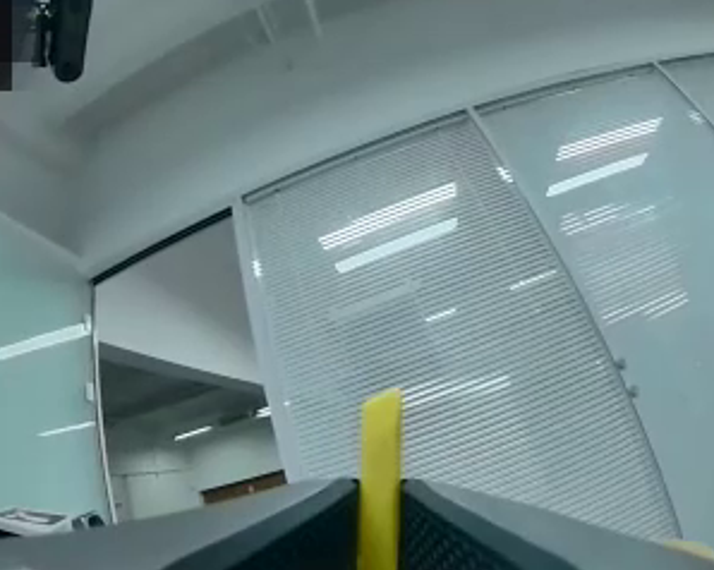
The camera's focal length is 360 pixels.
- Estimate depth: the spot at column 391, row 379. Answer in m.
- It's roughly 1.190m from the lens.
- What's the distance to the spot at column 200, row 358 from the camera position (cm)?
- About 239.1cm.
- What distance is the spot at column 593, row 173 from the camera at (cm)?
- Maybe 129.5cm.
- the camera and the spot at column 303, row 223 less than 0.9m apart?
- no
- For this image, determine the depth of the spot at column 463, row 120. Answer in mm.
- Approximately 1542mm.
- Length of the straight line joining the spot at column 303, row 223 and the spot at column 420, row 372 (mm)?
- Roughly 786mm in a straight line.
